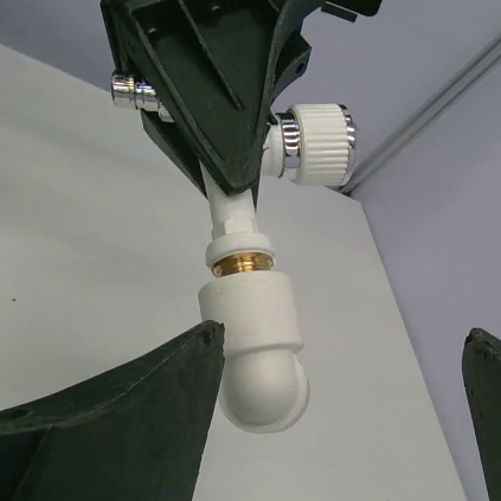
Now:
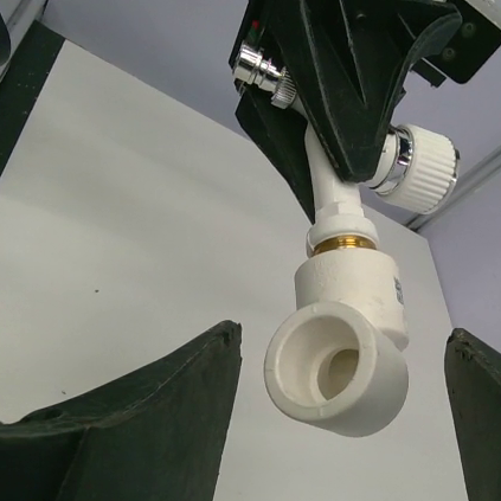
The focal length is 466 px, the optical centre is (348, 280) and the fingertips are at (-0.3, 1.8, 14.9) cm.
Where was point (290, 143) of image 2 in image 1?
[185, 152]
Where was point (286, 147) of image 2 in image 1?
[182, 155]
